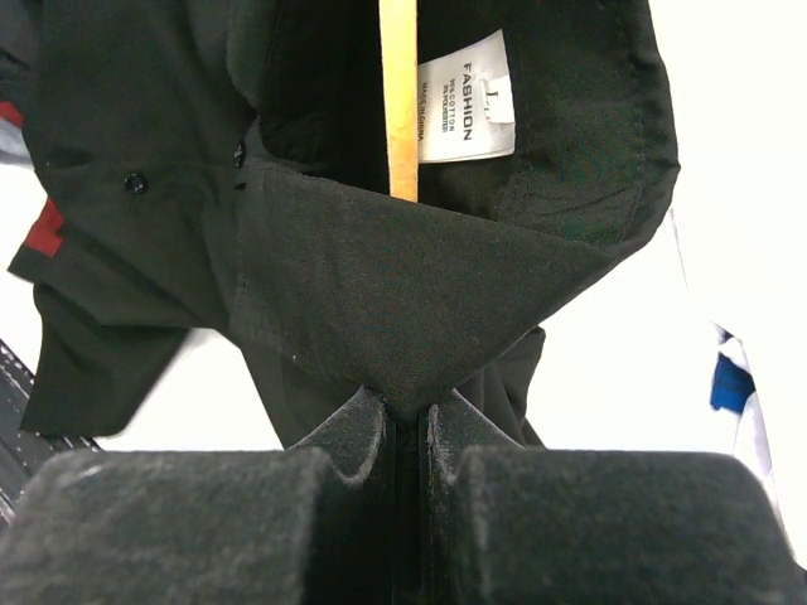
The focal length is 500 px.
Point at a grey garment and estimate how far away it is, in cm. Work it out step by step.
Position in the image: (15, 154)
Endpoints: (15, 126), (15, 164)
Apparent span = 164 − 126 = 38 px
True span ≈ 3.1 cm
Distance = focal length × true span / apparent span = 500 × 3.1 / 38 = 40.8 cm
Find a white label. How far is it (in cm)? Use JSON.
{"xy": [467, 114], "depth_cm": 14.1}
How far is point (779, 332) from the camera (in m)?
0.324
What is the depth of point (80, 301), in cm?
32.8
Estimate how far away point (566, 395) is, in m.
0.354
